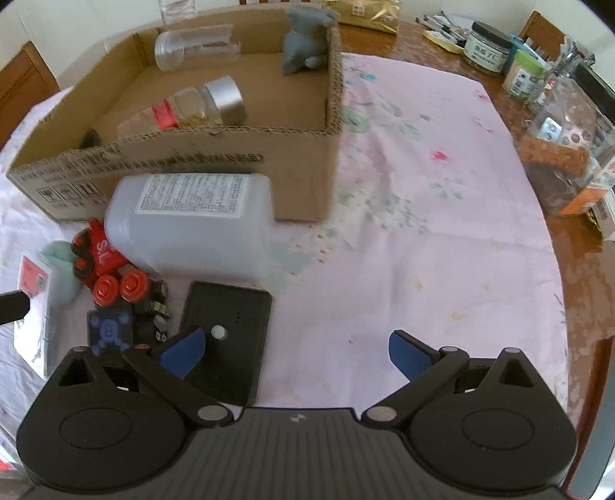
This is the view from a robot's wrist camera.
Input: depth of the spot at pixel (278, 370)
Give it in inches. A rough figure will do. Number only.
Output: 6
Input: How far away from the viewer does the spot at pixel (101, 255) sit in inches? A rough figure will do. Number only.
Output: 6
Input: Which is the more faraway one, the spot at pixel (184, 171) or the spot at pixel (397, 171)?
Output: spot at pixel (397, 171)
